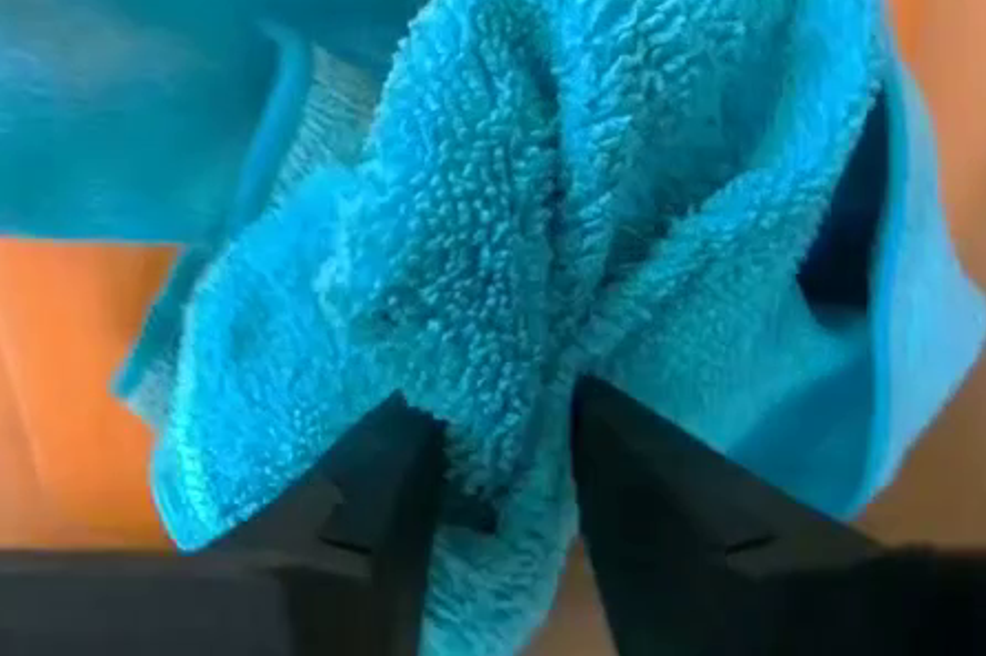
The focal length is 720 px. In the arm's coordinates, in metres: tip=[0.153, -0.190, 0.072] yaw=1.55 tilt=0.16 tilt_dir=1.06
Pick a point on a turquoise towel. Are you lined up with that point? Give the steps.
Turquoise towel: pixel (498, 405)
Where the gripper would land: (513, 414)
Gap right in the image ≈ -0.005 m
Gap up in the image ≈ 0.011 m
Image right, in the arm's axes = (cos(yaw), sin(yaw)) = (cos(1.55), sin(1.55)) = (0.021, 1.000)
Image up, in the arm's axes = (-sin(yaw), cos(yaw)) = (-1.000, 0.021)
Move = gap right × image right + gap up × image up = -0.005 × (0.021, 1.000) + 0.011 × (-1.000, 0.021) = (-0.011, -0.005) m
New position = tip + move = (0.153, -0.190) + (-0.011, -0.005) = (0.142, -0.195) m
Length of the move = √((-0.011)² + (-0.005)²) = 0.012 m
Lined up (within 0.02 m)? 0.012 < 0.02, so yes
